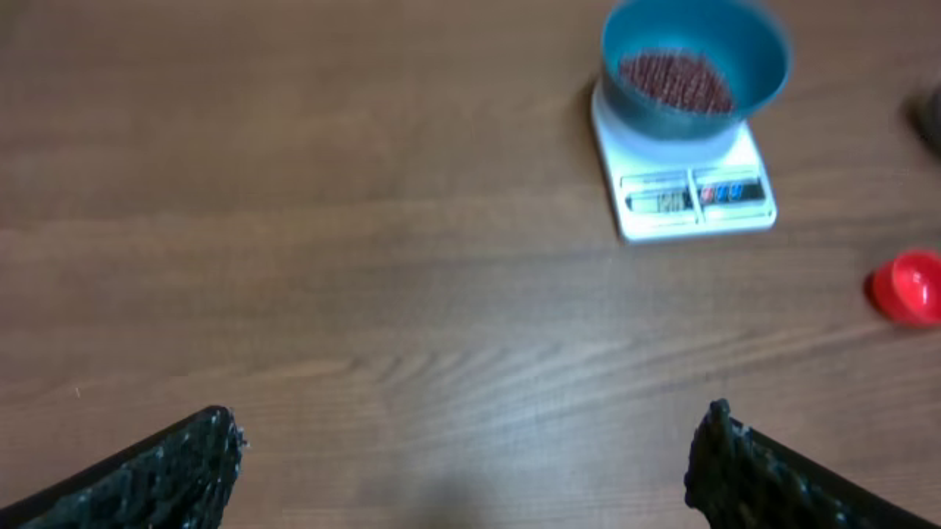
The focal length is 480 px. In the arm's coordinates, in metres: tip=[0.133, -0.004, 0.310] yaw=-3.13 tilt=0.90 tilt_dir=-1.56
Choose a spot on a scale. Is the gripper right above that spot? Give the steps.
Scale: pixel (691, 185)
Spot straight below the gripper: (470, 479)
Error right in the picture ≈ 0.215 m
Error up in the picture ≈ 0.265 m
Picture right, in the arm's axes = (cos(yaw), sin(yaw)) = (cos(-3.13), sin(-3.13)) = (-1.000, -0.012)
Picture up, in the arm's axes = (-sin(yaw), cos(yaw)) = (0.012, -1.000)
Move = error right × picture right + error up × picture up = 0.215 × (-1.000, -0.012) + 0.265 × (0.012, -1.000) = (-0.212, -0.268) m
Target = tip + move = (0.133, -0.004) + (-0.212, -0.268) = (-0.079, -0.272) m
Distance to move = √((-0.212)² + (-0.268)²) = 0.342 m
Lined up (within 0.02 m)? 0.342 ≥ 0.02, so no
